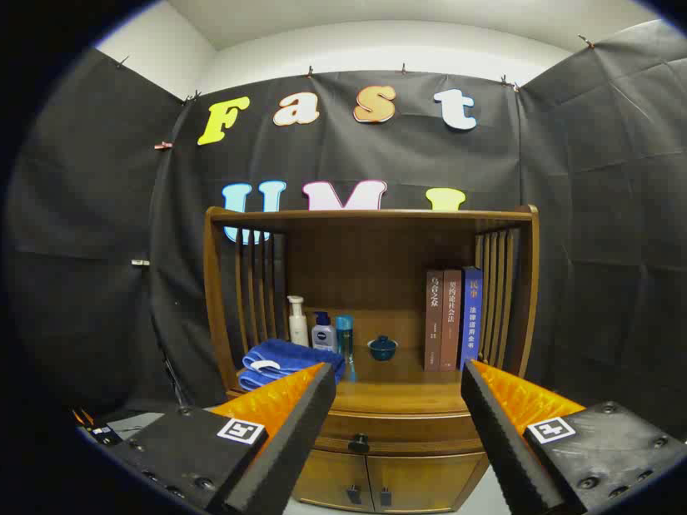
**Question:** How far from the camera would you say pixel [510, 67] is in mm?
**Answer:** About 973 millimeters

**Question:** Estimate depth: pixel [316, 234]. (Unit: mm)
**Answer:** About 765 millimeters

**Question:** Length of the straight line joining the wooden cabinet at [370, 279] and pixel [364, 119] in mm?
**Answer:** About 884 millimeters

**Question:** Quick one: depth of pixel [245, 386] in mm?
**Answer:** About 451 millimeters

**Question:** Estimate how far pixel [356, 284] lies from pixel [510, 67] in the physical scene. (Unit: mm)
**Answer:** About 1630 millimeters

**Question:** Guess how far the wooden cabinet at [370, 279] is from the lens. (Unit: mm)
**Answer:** About 735 millimeters

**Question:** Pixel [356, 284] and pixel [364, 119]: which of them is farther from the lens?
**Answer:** Pixel [364, 119]

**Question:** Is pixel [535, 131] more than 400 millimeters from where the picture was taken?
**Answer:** Yes

